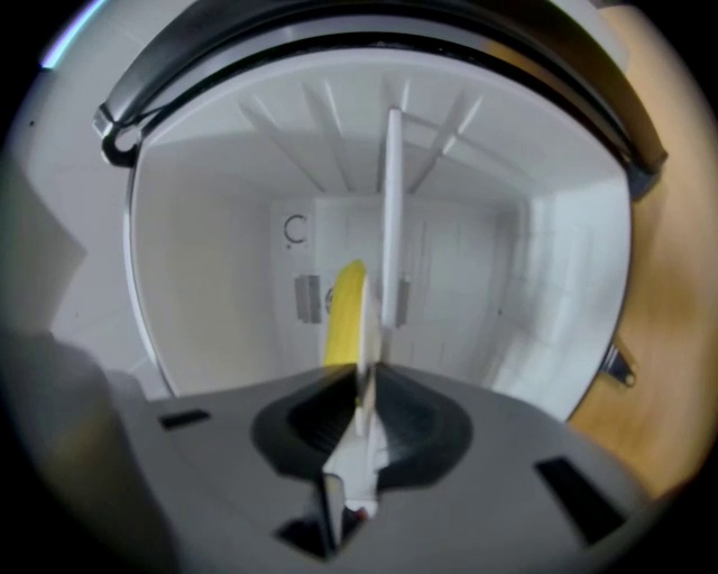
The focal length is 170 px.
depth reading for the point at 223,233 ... 155 millimetres
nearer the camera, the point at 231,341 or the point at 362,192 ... the point at 231,341
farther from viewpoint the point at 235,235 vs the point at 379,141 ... the point at 235,235
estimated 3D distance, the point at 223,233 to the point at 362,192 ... 182 millimetres
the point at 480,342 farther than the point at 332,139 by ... 163 millimetres
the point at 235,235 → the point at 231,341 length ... 130 millimetres
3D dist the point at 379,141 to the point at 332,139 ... 34 millimetres
